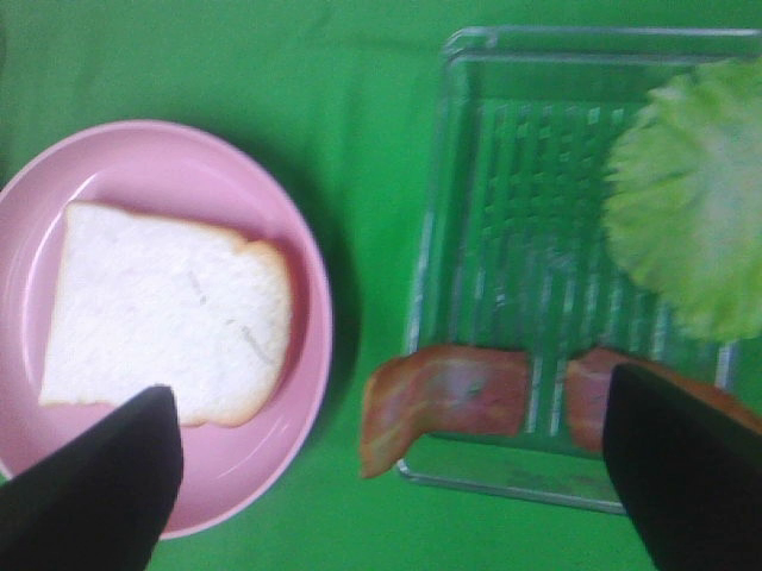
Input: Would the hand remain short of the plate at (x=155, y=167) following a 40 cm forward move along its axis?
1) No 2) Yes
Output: 1)
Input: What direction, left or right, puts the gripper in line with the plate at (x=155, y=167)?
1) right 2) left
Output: 2)
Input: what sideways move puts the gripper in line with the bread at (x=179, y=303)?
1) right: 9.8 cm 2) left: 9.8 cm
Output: 2)
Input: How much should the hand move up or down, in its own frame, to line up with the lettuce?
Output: up: 0.4 cm
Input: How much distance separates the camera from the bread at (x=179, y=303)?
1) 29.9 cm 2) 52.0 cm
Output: 1)
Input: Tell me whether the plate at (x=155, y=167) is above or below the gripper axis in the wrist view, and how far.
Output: up: 0.7 cm
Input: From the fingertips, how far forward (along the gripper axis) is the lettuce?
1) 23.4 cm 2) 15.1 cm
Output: 2)
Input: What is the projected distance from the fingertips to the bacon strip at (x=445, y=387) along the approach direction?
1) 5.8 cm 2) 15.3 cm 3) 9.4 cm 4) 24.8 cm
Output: 2)
